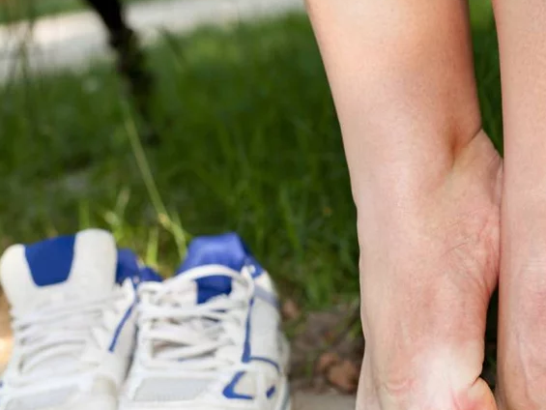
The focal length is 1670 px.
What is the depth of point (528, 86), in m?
0.93
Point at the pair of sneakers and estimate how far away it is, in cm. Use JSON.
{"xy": [133, 358], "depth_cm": 113.5}
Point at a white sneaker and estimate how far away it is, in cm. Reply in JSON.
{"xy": [62, 356], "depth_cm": 111.2}
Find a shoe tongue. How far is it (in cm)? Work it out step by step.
Position in the image: (59, 269)
Opposite edges: (0, 283), (117, 256)
Apparent size = √((117 − 0)² + (283 − 256)²) = 120 px
Actual size ≈ 8.2 cm
Depth = focal length × actual size ÷ apparent size = 1670 × 8.2 ÷ 120 = 114.1 cm
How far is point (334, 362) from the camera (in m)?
1.23
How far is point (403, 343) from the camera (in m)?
0.96
